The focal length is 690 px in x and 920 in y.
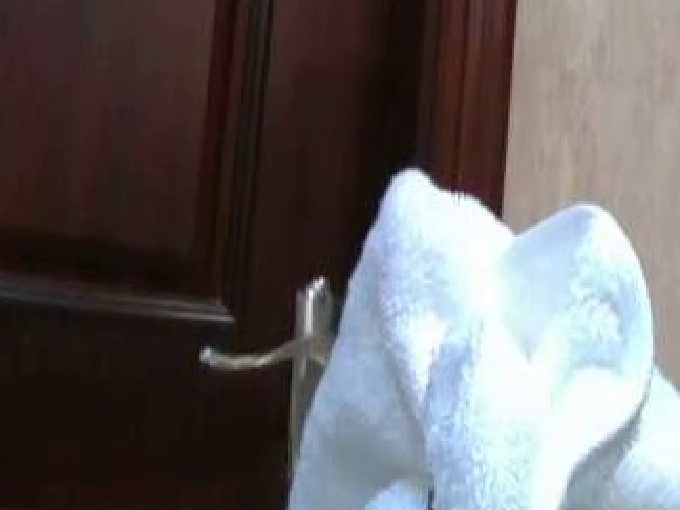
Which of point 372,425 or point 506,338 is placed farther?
point 372,425

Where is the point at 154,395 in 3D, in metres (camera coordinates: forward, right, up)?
(0.637, -0.158, -0.093)

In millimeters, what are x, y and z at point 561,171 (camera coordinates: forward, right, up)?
(622, 207, 59)

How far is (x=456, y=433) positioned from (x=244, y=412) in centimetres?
48.8

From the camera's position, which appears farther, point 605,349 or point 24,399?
point 24,399

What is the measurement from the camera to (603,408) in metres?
0.186

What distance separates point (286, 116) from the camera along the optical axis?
26.14 inches

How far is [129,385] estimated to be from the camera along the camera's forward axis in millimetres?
633

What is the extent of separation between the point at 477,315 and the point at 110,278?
0.476 m

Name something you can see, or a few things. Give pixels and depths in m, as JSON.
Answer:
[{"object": "towel", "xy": [502, 389], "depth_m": 0.186}]

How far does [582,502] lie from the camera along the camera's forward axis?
18.2cm

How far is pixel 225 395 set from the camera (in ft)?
2.130

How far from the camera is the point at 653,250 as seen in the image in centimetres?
64.9

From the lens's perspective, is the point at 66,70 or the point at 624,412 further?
the point at 66,70

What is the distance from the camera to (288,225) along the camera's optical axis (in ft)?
2.177

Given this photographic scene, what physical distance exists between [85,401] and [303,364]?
182 millimetres

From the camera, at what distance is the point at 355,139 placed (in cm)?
67.7

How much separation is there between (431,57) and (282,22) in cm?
15.1
